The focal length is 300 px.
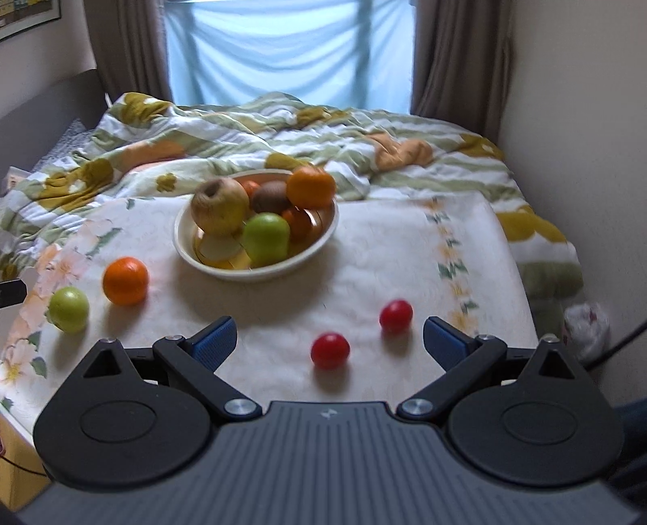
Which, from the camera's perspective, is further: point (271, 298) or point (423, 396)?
point (271, 298)

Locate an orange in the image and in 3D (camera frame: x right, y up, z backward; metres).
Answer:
(125, 281), at (-0.206, -0.034, -0.259)

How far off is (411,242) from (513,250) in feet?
0.920

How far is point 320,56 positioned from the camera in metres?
1.268

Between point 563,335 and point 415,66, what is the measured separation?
1222 millimetres

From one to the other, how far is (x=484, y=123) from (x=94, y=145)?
170.9 centimetres

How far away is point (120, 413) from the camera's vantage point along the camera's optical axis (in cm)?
4.5

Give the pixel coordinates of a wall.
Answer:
(587, 121)

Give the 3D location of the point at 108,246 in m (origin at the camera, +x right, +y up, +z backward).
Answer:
(-0.310, 0.002, -0.346)

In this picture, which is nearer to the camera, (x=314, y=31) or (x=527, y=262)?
(x=527, y=262)

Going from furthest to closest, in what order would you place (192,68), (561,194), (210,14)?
(192,68) → (210,14) → (561,194)

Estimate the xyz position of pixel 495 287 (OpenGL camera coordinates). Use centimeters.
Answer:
(18.6, -4.3, -29.4)

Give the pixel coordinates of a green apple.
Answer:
[69,309]

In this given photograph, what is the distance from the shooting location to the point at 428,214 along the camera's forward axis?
397mm

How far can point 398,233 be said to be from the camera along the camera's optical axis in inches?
14.45

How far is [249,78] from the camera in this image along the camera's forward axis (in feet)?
4.445

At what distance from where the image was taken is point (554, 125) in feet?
2.380

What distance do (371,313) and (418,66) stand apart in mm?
1298

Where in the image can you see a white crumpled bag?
(587, 326)

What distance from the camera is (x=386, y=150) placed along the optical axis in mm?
864

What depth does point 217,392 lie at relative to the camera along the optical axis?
6.2cm

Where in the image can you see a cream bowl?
[202, 264]
